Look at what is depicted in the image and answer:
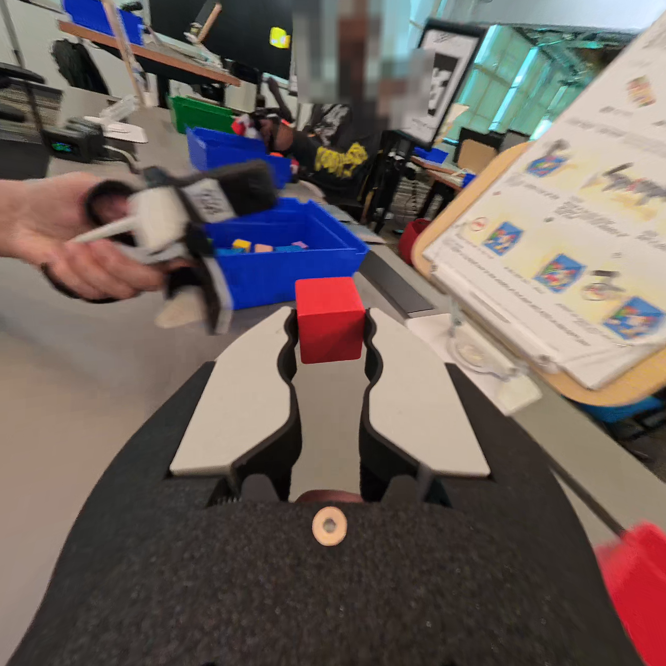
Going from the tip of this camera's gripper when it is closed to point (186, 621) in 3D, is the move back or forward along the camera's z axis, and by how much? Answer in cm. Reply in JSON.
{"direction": "back", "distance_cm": 10.4}

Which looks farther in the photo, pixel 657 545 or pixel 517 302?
pixel 517 302

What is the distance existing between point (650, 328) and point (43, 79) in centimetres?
183.9

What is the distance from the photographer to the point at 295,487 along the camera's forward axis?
0.27m

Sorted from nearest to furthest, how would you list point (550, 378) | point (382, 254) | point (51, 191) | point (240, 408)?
1. point (240, 408)
2. point (51, 191)
3. point (550, 378)
4. point (382, 254)

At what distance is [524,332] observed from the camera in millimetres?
347

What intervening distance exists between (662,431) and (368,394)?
2.65 meters

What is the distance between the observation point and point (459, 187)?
223.9cm

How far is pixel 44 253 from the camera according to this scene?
21.5 centimetres

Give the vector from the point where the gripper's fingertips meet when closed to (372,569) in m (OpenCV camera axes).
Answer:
(0.007, 0.047, -0.099)

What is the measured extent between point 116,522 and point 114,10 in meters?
1.29

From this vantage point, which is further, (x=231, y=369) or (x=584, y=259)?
(x=584, y=259)

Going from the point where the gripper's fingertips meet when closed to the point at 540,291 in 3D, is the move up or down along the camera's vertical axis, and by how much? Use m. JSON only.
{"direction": "up", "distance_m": 0.042}

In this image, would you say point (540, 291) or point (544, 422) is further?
point (544, 422)

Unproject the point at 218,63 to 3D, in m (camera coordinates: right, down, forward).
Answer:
(-0.731, -1.709, 1.776)

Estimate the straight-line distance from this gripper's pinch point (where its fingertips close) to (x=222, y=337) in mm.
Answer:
287

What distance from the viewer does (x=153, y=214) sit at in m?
0.16

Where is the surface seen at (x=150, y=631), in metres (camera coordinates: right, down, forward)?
(-0.025, 0.041, 0.038)

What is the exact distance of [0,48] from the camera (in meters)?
2.96

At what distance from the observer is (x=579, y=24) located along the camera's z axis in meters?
3.58

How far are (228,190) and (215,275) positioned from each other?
0.09 meters

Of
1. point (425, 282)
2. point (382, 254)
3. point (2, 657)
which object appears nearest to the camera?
point (2, 657)

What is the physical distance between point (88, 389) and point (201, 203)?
22.0cm

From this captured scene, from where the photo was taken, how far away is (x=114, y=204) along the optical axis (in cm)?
20.0

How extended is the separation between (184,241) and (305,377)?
0.21 m

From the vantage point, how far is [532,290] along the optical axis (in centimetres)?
35.7

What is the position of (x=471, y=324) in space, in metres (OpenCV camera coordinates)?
(0.300, -0.019, 0.606)
